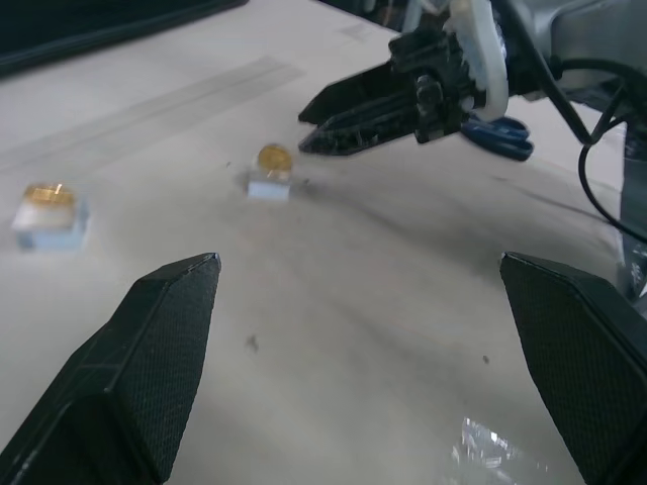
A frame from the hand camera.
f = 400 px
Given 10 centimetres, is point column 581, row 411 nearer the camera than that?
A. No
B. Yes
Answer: B
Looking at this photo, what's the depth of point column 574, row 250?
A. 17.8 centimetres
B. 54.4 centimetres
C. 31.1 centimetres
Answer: C
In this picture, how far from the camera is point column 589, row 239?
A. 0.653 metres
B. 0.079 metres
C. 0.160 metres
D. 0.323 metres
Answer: D
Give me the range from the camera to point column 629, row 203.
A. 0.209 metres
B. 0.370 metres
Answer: B
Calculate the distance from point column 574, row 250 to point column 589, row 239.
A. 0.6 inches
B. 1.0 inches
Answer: B
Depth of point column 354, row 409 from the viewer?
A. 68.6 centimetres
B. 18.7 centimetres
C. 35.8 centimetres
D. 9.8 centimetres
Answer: B
